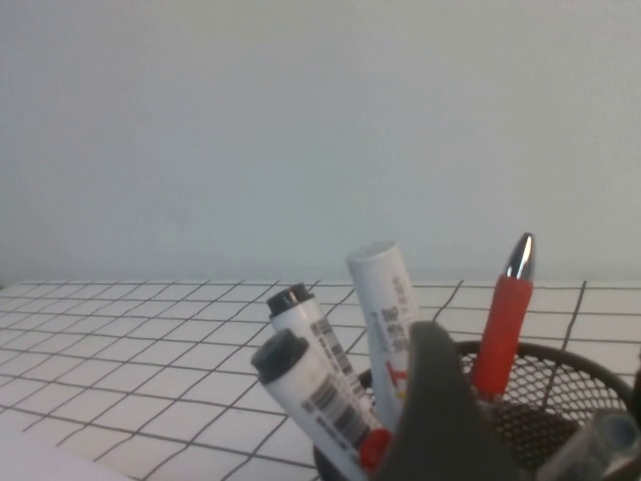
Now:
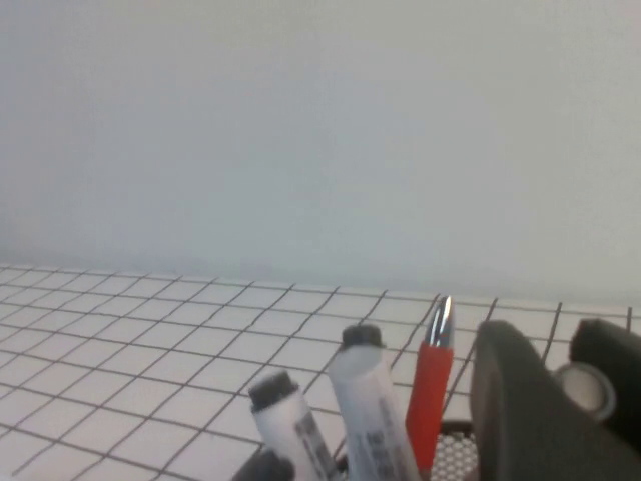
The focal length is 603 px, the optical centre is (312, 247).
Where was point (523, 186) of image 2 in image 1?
[541, 166]
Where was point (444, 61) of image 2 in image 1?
[456, 47]
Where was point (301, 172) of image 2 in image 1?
[322, 168]
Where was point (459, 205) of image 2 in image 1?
[478, 190]
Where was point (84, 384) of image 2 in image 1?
[115, 375]
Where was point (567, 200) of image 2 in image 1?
[586, 177]
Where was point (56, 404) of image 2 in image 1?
[88, 393]
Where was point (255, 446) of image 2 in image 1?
[282, 419]
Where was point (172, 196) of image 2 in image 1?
[198, 201]
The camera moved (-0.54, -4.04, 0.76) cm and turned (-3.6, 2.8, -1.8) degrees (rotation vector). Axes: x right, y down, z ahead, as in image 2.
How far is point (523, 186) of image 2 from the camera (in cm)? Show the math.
Same point in image 1: (541, 166)
Lens distortion: small
With the camera's turn undone = (541, 166) rotated by (3.6, -2.8, 1.8) degrees = (513, 136)
Disparity in y = 136 - 186 = -50 px
Pixels from centre = 136 - 247 = -111 px
Depth = (focal length × move down - pixels from centre × move ahead) / disparity = (603 × (-4.04) - (-111) × 0.76) / (-50) = (-2436.12 - (-84.36)) / (-50) = -2351.76 / (-50) = 47.0 cm
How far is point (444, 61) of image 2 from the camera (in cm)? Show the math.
Same point in image 1: (456, 47)
Lens distortion: small
With the camera's turn undone = (456, 47) rotated by (3.6, -2.8, 1.8) degrees = (435, 11)
Disparity in y = 11 - 61 = -50 px
Pixels from centre = 11 - 247 = -236 px
Depth = (focal length × move down - pixels from centre × move ahead) / disparity = (603 × (-4.04) - (-236) × 0.76) / (-50) = (-2436.12 - (-179.36)) / (-50) = -2256.76 / (-50) = 45.1 cm
